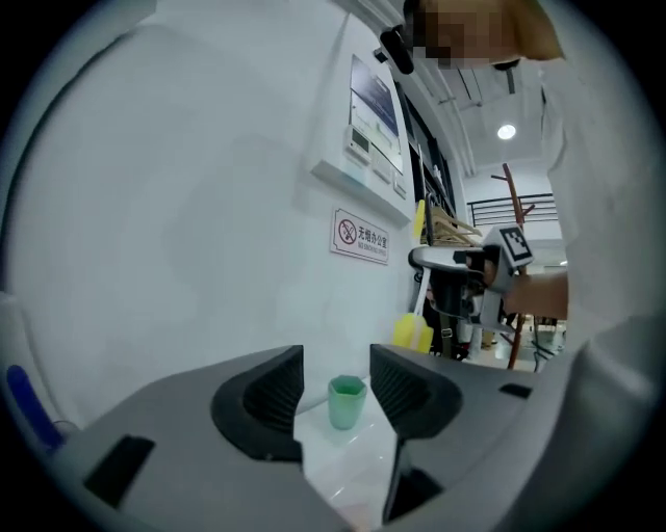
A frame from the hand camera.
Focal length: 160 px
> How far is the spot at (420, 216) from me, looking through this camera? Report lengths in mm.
233 mm, roughly.
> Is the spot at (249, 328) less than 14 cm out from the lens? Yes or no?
No.
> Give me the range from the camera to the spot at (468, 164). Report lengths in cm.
About 326.4 cm from the camera.
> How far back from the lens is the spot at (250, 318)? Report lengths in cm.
Roughly 23.9 cm from the viewpoint.
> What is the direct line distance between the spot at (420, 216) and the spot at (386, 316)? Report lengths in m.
About 0.366 m.
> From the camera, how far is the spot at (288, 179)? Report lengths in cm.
Looks like 29.0 cm.
